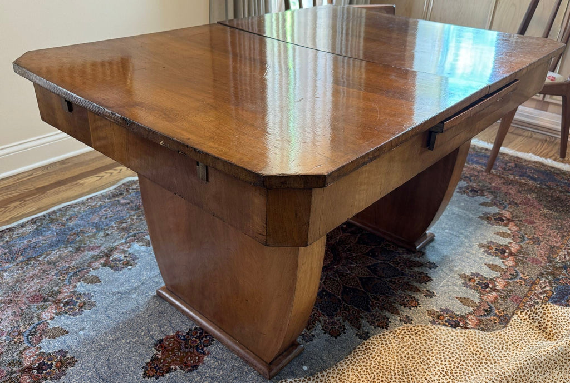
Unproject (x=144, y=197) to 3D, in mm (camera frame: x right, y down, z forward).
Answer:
(-415, 16, 1416)

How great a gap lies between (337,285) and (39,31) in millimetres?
1755

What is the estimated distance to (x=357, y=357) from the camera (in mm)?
1367

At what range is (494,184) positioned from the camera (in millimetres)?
2389

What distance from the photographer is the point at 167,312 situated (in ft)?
4.97

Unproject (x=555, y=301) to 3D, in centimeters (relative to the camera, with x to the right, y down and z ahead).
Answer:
(90, 37, 161)

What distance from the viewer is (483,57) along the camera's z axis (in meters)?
1.46

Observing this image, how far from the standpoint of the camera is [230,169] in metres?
0.80

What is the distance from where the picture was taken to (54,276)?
1646mm

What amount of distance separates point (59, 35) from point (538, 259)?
2.30 m

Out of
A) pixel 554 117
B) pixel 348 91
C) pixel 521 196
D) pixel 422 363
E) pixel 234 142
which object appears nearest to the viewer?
pixel 234 142

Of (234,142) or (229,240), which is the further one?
(229,240)

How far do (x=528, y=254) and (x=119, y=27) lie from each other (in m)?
2.19

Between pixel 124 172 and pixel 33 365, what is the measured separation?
1.21 metres

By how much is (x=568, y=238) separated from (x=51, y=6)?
247cm

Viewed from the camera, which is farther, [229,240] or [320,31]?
[320,31]

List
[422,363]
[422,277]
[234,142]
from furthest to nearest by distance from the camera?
[422,277], [422,363], [234,142]

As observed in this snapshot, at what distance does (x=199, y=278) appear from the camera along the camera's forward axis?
55.1 inches

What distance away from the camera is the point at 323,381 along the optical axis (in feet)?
4.22

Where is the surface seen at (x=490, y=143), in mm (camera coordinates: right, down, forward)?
(1215, -287, 2844)

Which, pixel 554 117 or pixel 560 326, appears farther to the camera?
pixel 554 117

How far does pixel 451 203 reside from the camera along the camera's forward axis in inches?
87.6

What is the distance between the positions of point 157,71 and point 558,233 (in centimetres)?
173
